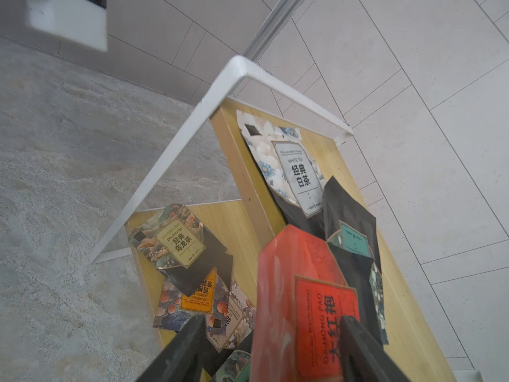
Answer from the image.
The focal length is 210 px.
What's the straight-line gap from fingertip to the red tea bag located at (305, 295)? Measure in cm. No need to be exact.
Answer:
Approximately 2cm.
